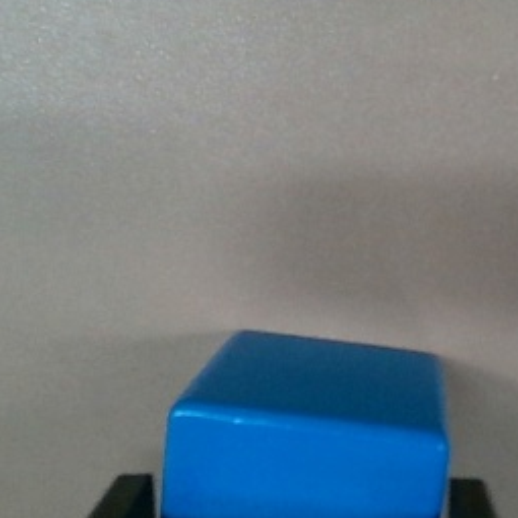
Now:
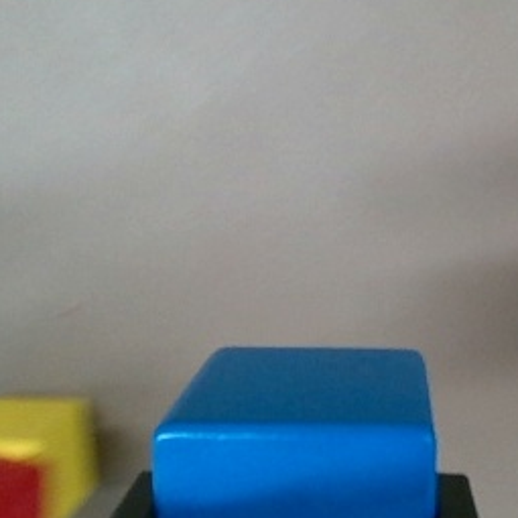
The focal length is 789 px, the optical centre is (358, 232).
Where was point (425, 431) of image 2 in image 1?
moved
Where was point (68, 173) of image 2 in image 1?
out of view
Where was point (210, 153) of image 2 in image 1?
out of view
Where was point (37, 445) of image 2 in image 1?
out of view
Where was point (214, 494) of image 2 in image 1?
moved
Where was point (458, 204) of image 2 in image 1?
out of view
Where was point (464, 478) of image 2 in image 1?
on the gripper
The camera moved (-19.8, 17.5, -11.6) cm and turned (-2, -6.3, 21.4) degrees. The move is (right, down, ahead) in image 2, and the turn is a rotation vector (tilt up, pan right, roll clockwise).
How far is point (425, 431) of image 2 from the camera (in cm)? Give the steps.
Same point in image 1: it moved, so can't triangulate
Estimated depth ≈ 13.3 cm
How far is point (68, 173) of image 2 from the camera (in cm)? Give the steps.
Same point in image 1: out of view, so can't triangulate
Estimated depth ≈ 35.9 cm
